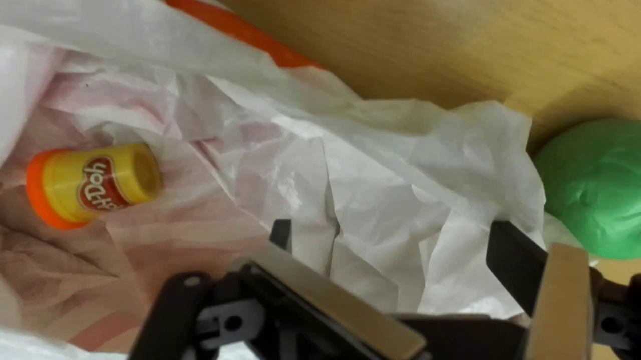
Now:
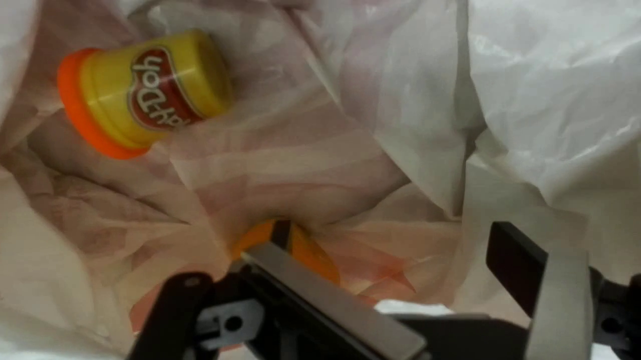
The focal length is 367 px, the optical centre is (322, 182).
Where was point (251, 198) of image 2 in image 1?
[173, 258]
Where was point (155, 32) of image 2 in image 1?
[105, 140]
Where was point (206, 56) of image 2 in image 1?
[140, 162]
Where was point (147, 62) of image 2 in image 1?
[95, 167]
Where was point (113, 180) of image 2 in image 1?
[56, 238]
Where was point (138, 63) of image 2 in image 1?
[88, 167]
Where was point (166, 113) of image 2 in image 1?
[105, 201]
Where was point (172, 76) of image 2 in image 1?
[112, 176]
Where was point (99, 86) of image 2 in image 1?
[56, 177]
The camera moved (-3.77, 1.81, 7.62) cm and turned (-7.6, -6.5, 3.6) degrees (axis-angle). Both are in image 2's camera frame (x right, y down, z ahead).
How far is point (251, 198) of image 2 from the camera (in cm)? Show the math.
Same point in image 1: (173, 258)
Lens distortion: small
Corrected for the turn = (173, 258) rotated by (7.6, 6.5, -3.6) degrees = (225, 214)
Parallax in x = 225 − 251 = -26 px
Pixels from centre = 225 − 322 = -97 px
Depth = (focal length × move right − pixels from centre × move ahead) / parallax = (367 × (-3.77) − (-97) × 7.62) / (-26) = (-1383.59 − (-739.14)) / (-26) = -644.45 / (-26) = 24.8 cm
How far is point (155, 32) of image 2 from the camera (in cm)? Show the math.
Same point in image 1: (105, 140)
Lens distortion: small
Corrected for the turn = (105, 140) rotated by (7.6, 6.5, -3.6) degrees = (150, 106)
Parallax in y = 106 − 32 = 74 px
Pixels from centre = 106 − 182 = -76 px
Depth = (focal length × move down − pixels from centre × move ahead) / parallax = (367 × 1.81 − (-76) × 7.62) / 74 = (664.27 − (-579.12)) / 74 = 1243.39 / 74 = 16.8 cm
